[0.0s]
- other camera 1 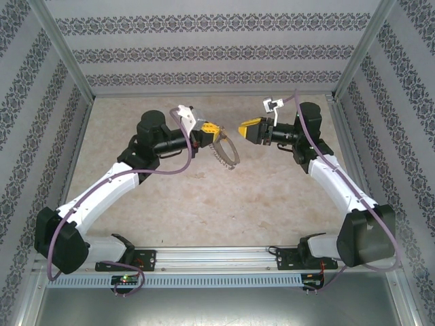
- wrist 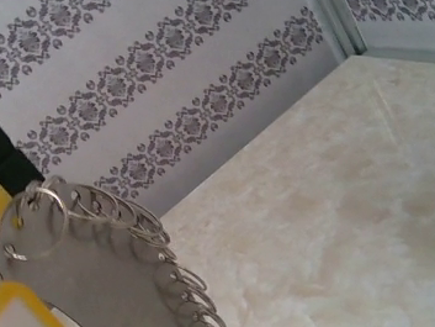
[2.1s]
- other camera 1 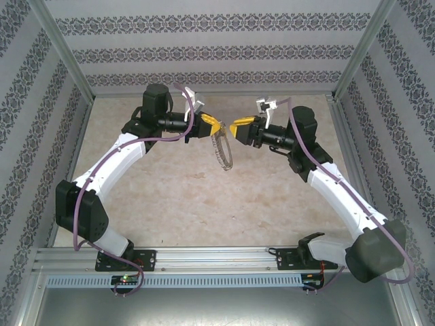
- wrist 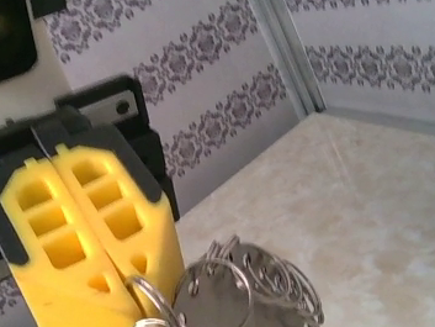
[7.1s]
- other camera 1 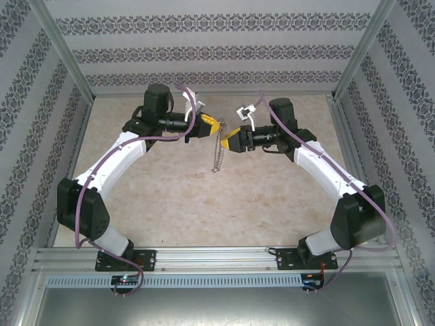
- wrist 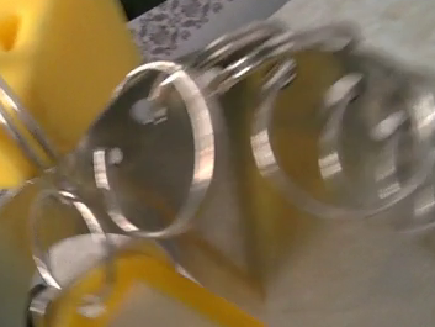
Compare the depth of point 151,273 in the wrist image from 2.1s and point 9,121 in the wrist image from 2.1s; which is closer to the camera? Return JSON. {"result": "point 151,273 in the wrist image from 2.1s"}
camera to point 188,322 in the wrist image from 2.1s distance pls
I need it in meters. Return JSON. {"result_m": 0.131}
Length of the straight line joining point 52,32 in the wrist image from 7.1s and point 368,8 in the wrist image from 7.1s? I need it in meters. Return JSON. {"result_m": 0.587}
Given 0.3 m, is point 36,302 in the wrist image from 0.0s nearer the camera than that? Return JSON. {"result": true}
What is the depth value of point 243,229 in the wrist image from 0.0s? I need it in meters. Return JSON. {"result_m": 0.654}
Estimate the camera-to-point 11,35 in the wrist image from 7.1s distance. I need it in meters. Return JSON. {"result_m": 0.072}
